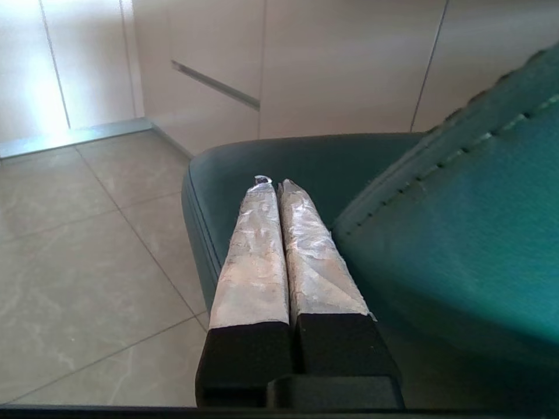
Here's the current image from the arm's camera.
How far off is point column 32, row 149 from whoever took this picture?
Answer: It's roughly 162.1 cm from the lens.
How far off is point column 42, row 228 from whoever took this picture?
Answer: It's roughly 121.5 cm from the lens.
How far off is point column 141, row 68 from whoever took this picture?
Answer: It's roughly 169.6 cm from the lens.
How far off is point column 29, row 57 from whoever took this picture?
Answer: It's roughly 142.1 cm from the lens.
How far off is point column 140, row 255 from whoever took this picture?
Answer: It's roughly 116.2 cm from the lens.
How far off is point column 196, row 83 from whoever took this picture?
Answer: It's roughly 133.1 cm from the lens.
